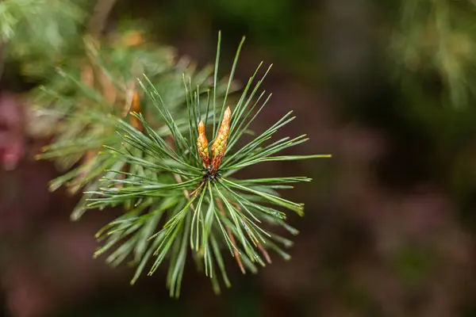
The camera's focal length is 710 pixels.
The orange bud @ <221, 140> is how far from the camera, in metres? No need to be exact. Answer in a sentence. From the lens, the orange bud @ <221, 140> is about 0.32 m away.
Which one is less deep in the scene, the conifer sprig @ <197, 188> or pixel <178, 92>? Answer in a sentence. Between pixel <178, 92> and the conifer sprig @ <197, 188>, the nearer to the camera turns out to be the conifer sprig @ <197, 188>.
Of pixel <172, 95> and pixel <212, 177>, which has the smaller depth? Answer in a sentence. Of pixel <212, 177> and pixel <172, 95>, the one nearer the lens is pixel <212, 177>.
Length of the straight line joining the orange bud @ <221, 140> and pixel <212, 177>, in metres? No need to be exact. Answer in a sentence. The segment joining the orange bud @ <221, 140> and pixel <212, 177> has a length of 0.02 m.
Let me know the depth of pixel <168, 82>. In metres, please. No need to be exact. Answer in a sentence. Along the camera's viewing axis, pixel <168, 82> is 0.45 m out.
